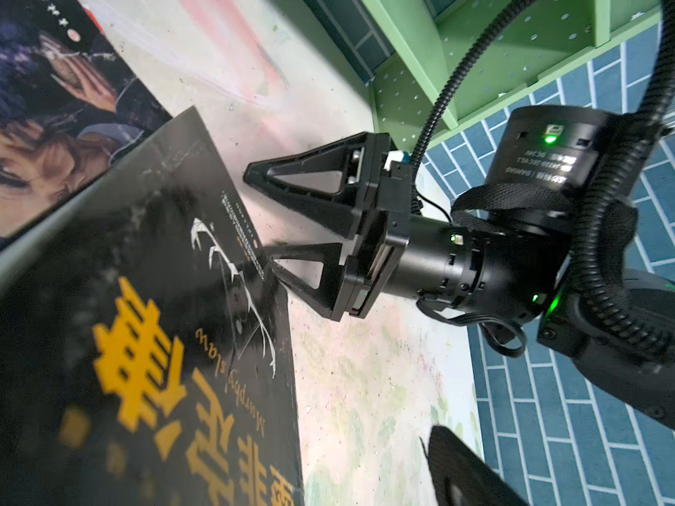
**Question:** What is the distance between the camera and the spot at pixel (x=24, y=82)?
**Answer:** The camera depth at the spot at pixel (x=24, y=82) is 12 cm.

**Question:** Give me the depth of the spot at pixel (x=565, y=156).
**Answer:** The photo places the spot at pixel (x=565, y=156) at a depth of 16 cm.

**Question:** Between the spot at pixel (x=402, y=189) and the spot at pixel (x=232, y=86), which is nearer the lens?
**Answer:** Checking the spot at pixel (x=232, y=86) against the spot at pixel (x=402, y=189), the one with less depth is the spot at pixel (x=402, y=189).

**Question:** The spot at pixel (x=478, y=343) or the spot at pixel (x=329, y=326), which one's closer?
**Answer:** For the spot at pixel (x=329, y=326) versus the spot at pixel (x=478, y=343), closer to the camera is the spot at pixel (x=329, y=326).

**Question:** I want to know how far the spot at pixel (x=329, y=326) is from the spot at pixel (x=402, y=189).
**Answer:** The distance from the spot at pixel (x=329, y=326) to the spot at pixel (x=402, y=189) is 17 cm.

**Question:** What is the distance between the camera and the spot at pixel (x=610, y=412)?
**Answer:** The distance from the camera to the spot at pixel (x=610, y=412) comes out to 52 cm.

